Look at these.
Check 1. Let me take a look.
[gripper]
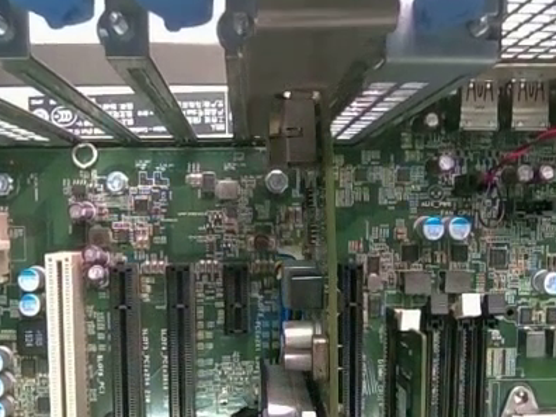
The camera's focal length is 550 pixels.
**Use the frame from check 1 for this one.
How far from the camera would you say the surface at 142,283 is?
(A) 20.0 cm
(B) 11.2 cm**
A

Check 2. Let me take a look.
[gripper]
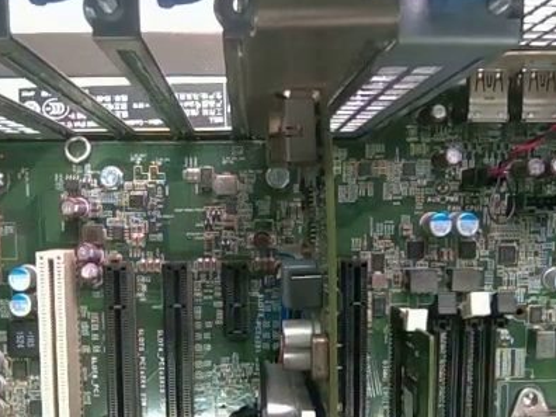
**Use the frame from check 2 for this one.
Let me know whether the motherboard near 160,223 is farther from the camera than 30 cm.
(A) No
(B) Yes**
A

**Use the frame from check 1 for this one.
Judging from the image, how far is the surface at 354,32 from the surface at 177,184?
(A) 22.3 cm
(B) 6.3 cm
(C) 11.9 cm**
C

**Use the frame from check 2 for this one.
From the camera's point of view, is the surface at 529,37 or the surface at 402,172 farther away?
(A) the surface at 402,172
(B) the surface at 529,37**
A

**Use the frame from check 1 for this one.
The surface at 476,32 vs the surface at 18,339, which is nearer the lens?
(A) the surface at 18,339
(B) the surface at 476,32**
B

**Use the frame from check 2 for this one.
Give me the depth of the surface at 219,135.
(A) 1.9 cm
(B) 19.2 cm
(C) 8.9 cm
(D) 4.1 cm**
B

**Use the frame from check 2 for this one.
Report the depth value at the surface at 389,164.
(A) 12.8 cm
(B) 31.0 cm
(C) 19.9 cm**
C

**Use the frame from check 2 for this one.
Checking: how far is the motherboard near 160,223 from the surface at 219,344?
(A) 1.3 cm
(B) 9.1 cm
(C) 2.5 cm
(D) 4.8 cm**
D

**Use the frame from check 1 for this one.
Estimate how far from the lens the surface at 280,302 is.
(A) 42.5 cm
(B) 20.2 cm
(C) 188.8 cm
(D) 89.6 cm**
B

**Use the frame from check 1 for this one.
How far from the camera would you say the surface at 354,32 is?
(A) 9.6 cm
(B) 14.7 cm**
A

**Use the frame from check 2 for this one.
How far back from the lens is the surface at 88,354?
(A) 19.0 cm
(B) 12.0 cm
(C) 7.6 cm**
A

